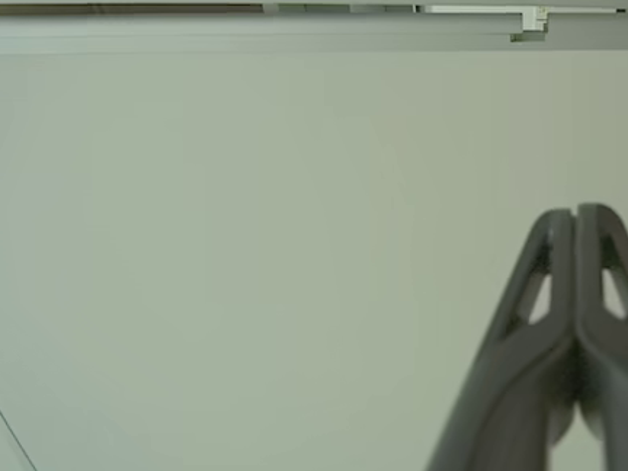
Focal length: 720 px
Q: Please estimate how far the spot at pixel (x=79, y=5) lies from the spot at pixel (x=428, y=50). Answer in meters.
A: I'd say 0.348 m.
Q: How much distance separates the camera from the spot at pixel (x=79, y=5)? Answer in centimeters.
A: The depth is 80.1 cm.
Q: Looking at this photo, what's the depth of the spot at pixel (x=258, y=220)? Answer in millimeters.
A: Looks like 930 mm.
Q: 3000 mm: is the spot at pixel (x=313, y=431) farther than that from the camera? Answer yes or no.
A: No.
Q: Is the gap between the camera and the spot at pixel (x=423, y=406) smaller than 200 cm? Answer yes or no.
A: Yes.
